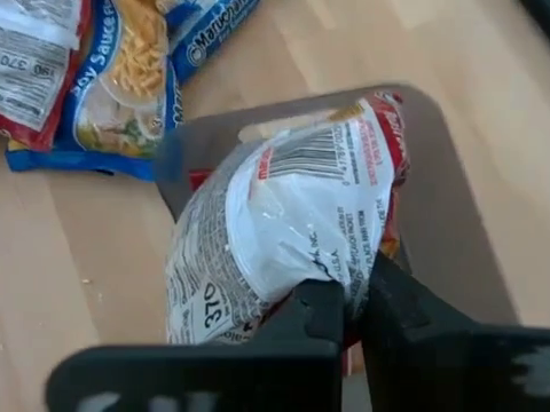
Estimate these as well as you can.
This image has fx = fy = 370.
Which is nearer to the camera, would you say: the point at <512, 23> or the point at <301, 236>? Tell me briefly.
Closer: the point at <301, 236>
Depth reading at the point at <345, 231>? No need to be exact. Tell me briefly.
It's 86 millimeters away.
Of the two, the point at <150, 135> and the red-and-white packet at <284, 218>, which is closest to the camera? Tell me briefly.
The red-and-white packet at <284, 218> is nearer.
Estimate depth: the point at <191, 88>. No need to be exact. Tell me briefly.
Its depth is about 276 millimeters.
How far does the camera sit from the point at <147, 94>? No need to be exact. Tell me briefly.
About 224 millimeters from the camera.
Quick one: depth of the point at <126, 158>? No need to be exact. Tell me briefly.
Estimated at 235 millimeters.
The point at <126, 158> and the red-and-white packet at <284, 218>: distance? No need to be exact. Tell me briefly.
The distance is about 176 millimeters.
